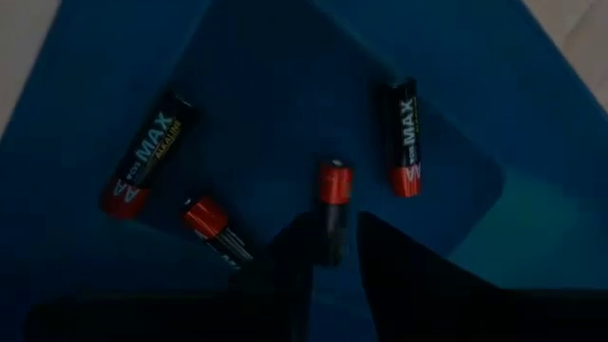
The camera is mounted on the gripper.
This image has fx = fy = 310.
Operator: how much do we shift the wrist sideways to center the fingers on the glossy red-and-black AA battery @ (205, 218)
[A] 5 cm to the right
[B] 5 cm to the left
Robot: [B] 5 cm to the left
Operator: Along the viewing direction, how far away is the glossy red-and-black AA battery @ (205, 218)?
[A] 67 cm
[B] 38 cm
[C] 22 cm
[D] 12 cm
Robot: [D] 12 cm
